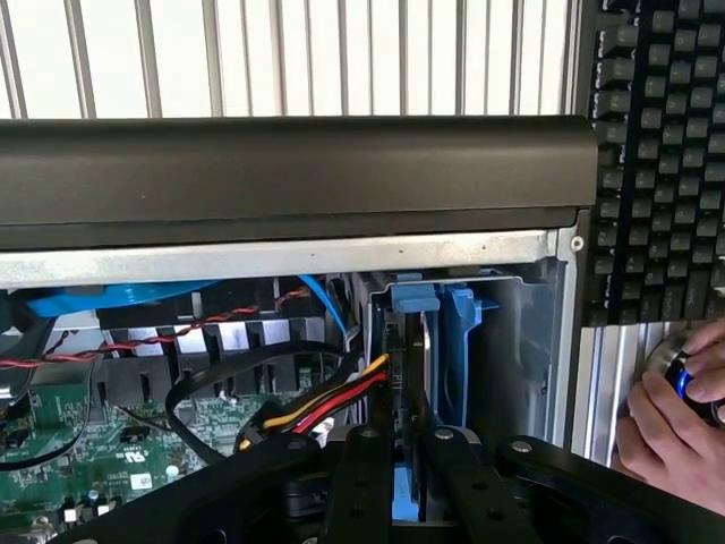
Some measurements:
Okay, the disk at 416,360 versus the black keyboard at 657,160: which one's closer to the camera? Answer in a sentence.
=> It looks like the disk is nearer.
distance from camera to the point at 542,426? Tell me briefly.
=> Estimated at 18.1 centimetres.
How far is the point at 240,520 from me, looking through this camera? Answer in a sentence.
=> Its depth is about 8.8 centimetres.
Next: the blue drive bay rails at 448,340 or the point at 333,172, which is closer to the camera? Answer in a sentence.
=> The point at 333,172 is the nearer one.
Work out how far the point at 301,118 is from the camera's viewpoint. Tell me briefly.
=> Looks like 14.0 centimetres.
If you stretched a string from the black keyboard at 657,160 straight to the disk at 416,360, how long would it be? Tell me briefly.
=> Just about 24.2 centimetres.
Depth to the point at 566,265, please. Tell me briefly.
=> 15.5 centimetres, roughly.
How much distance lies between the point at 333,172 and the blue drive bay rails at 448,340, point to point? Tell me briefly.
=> Estimated: 10.6 centimetres.
